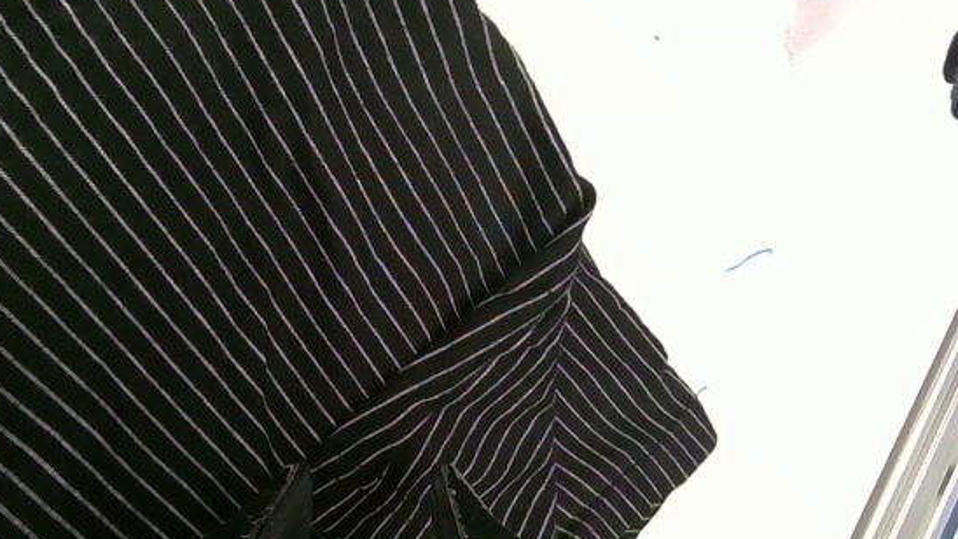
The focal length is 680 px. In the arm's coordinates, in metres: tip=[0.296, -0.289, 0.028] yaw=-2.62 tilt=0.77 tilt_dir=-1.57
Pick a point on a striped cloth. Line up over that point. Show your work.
Striped cloth: pixel (210, 210)
Going straight down, the gripper lands at: (353, 455)
Error right in the image ≈ -0.030 m
Error up in the image ≈ 0.055 m
Image right, in the arm's axes = (cos(yaw), sin(yaw)) = (cos(-2.62), sin(-2.62)) = (-0.867, -0.498)
Image up, in the arm's axes = (-sin(yaw), cos(yaw)) = (0.498, -0.867)
Move = error right × image right + error up × image up = -0.030 × (-0.867, -0.498) + 0.055 × (0.498, -0.867) = (0.053, -0.033) m
New position = tip + move = (0.296, -0.289) + (0.053, -0.033) = (0.349, -0.322) m
Length of the move = √(0.053² + (-0.033)²) = 0.062 m
Lined up before the move (within 0.02 m)? 0.062 ≥ 0.02, so no
